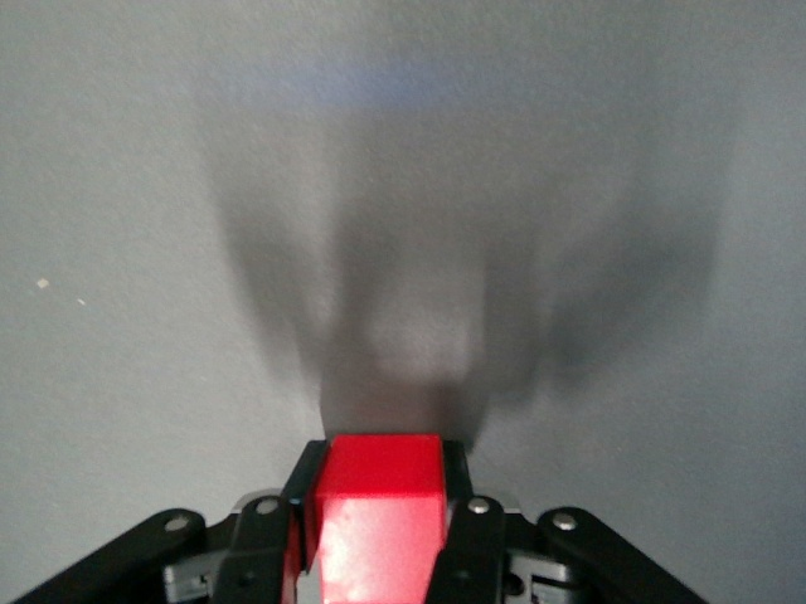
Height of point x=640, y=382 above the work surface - 0 inches
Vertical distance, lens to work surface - 5 inches
